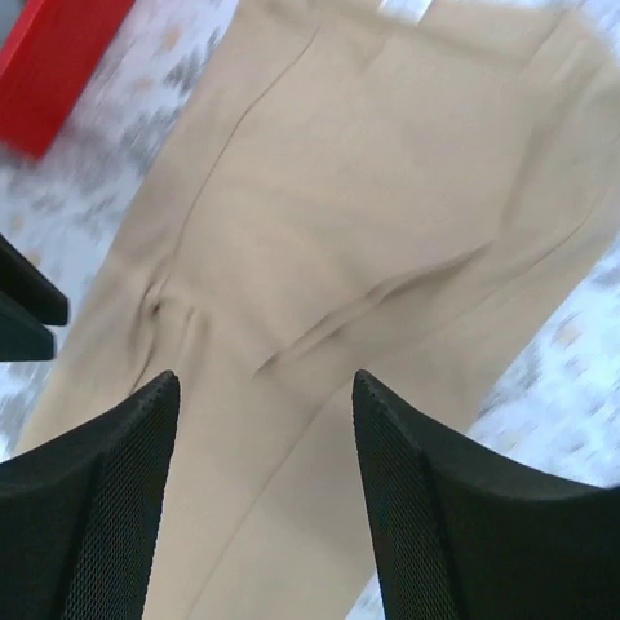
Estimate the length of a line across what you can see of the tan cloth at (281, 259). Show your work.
Actual size ≈ 27.6 cm
Opposite edges: (153, 168), (480, 401)
Size in pixels = √((480 − 153)² + (401 − 168)²) = 402 px
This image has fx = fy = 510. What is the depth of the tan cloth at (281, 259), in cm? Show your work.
Depth = focal length × actual size ÷ size in pixels = 510 × 27.6 ÷ 402 = 35.0 cm
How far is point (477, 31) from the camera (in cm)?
31.7
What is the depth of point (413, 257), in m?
0.310
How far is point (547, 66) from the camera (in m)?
0.301
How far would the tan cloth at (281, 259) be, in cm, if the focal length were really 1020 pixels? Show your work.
Depth = focal length × actual size ÷ size in pixels = 1020 × 27.6 ÷ 402 = 70.0 cm
